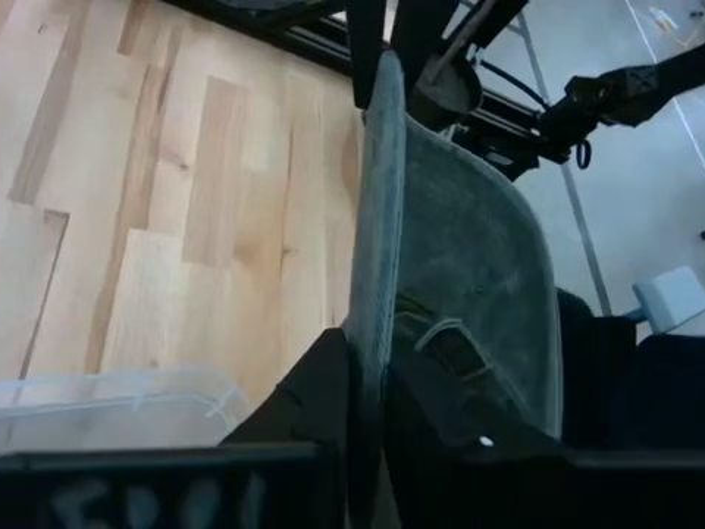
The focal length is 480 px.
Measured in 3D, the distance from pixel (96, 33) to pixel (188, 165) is 16.8 centimetres.
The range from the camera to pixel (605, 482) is 3.7 centimetres.
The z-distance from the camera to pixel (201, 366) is 36.6 centimetres.
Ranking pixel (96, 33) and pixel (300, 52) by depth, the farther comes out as pixel (300, 52).
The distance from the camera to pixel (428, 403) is 7.2 centimetres.
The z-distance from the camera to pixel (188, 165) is 44.1 centimetres.
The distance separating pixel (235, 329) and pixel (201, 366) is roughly 4.3 centimetres.
